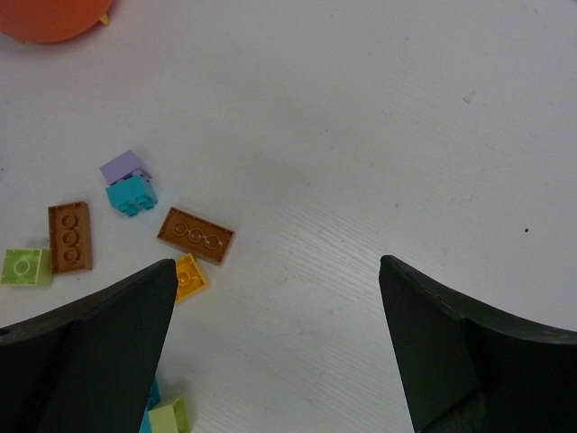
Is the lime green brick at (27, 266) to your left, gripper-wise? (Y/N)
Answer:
Y
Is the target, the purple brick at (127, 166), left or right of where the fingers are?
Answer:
left
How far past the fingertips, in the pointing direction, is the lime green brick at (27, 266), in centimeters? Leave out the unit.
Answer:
8
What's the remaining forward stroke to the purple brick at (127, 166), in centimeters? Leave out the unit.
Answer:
16
